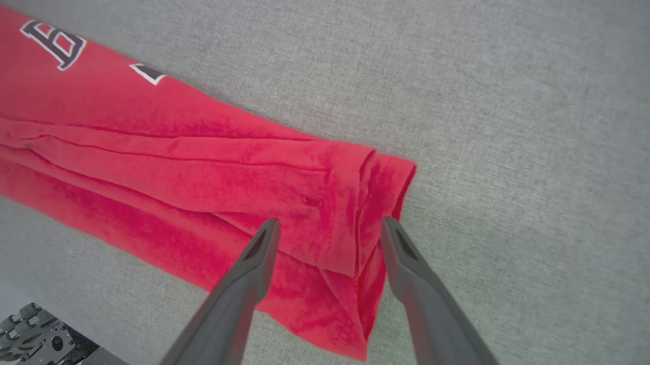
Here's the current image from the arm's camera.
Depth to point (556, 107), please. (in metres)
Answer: The depth is 0.136 metres.
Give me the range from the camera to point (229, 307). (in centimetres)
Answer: Looks like 6.5 centimetres.
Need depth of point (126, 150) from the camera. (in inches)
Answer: Approximately 5.7 inches.
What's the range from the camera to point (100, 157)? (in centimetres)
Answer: Roughly 14.7 centimetres.
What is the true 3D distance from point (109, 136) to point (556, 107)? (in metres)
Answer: Straight line: 0.263 metres.
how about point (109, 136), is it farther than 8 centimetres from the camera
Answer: yes
